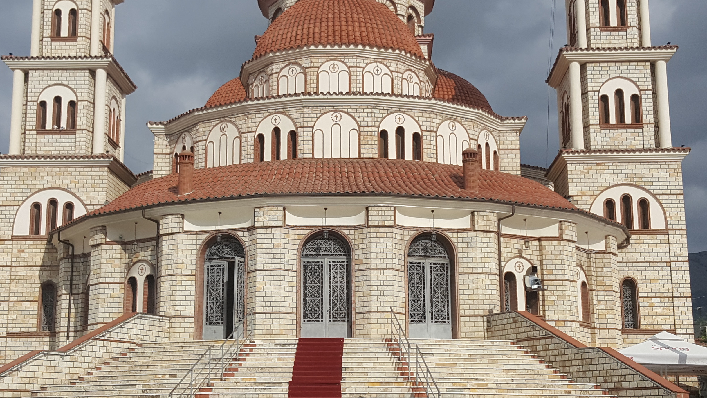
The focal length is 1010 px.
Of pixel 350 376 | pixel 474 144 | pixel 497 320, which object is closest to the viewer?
pixel 350 376

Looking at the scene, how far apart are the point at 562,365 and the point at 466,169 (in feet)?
25.1

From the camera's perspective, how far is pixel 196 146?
3716 cm

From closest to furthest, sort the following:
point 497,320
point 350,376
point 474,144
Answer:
point 350,376, point 497,320, point 474,144

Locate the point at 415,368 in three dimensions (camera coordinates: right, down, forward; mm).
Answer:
(1499, 4090, 25015)

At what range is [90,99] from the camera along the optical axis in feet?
134

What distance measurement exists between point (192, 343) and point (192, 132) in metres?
11.6

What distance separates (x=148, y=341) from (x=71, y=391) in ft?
16.0

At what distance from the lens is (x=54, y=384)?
24990 mm

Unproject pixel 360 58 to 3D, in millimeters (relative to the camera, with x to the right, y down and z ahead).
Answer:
(251, -5053, 36152)

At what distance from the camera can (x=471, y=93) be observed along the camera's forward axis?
1681 inches

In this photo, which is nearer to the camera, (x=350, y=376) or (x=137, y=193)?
(x=350, y=376)

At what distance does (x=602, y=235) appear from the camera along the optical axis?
35.7 metres

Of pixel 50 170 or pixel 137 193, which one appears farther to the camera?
pixel 50 170

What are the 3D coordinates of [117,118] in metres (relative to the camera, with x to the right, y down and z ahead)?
(-10.14, -3.47, 43.36)

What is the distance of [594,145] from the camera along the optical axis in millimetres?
39826

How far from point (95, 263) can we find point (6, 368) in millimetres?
8731

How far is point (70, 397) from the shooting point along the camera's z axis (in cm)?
2385

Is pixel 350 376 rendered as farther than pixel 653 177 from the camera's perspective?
No

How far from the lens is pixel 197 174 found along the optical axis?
32.7 metres

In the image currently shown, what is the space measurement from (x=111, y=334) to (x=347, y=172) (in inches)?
333

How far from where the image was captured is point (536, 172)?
146 feet

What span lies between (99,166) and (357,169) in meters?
12.9
